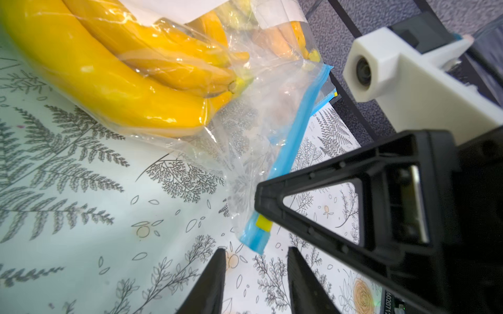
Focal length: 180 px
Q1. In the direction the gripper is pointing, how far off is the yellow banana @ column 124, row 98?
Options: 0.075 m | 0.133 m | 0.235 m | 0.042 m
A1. 0.042 m

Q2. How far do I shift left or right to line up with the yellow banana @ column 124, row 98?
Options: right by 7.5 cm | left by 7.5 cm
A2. left by 7.5 cm

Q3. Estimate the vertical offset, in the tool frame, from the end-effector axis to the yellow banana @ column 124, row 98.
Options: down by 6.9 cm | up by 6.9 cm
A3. up by 6.9 cm

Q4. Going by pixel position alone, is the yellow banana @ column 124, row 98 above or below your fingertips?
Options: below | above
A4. above

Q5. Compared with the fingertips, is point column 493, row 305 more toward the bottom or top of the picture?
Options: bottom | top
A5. bottom

